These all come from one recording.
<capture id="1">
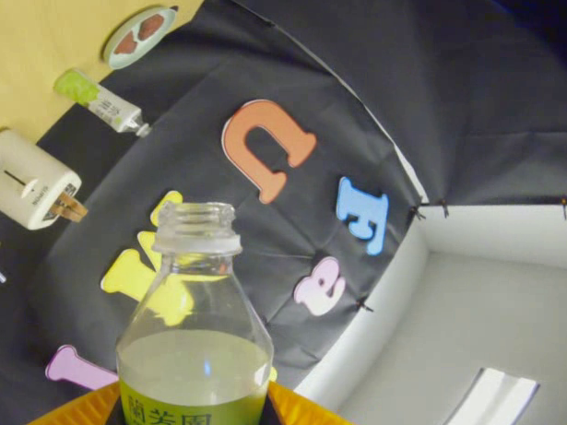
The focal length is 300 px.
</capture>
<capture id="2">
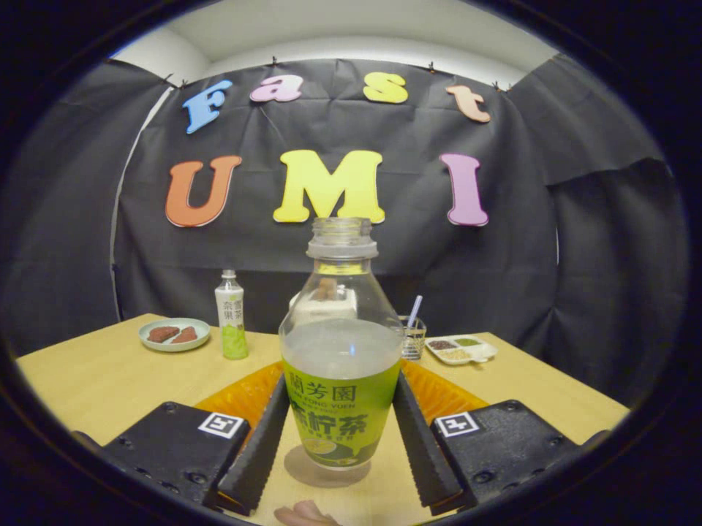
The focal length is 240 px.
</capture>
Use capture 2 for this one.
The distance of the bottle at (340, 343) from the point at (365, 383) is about 2.5 cm.
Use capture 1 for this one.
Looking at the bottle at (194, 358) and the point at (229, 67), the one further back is the point at (229, 67).
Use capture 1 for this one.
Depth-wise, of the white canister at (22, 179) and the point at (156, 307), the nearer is the point at (156, 307).
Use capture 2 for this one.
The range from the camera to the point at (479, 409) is 6.7 cm.
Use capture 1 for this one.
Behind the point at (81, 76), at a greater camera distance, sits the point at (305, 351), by 70.4 cm.
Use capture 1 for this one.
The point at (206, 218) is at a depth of 10.4 cm.
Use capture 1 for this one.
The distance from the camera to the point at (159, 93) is 68.9 cm.
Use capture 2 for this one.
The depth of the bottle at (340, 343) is 9.7 cm.
